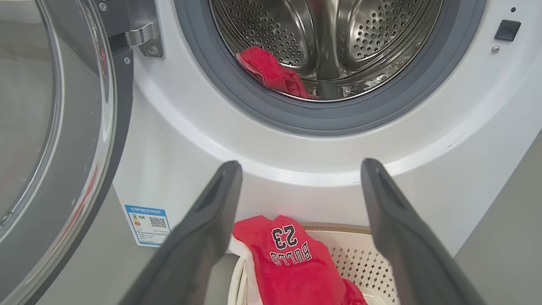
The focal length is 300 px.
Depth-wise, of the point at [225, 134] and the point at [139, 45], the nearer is the point at [139, 45].
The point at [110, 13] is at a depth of 283 mm.
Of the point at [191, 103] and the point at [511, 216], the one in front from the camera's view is the point at [191, 103].
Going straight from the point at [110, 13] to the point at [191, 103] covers 143 mm.
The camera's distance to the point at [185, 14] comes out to 333 mm.
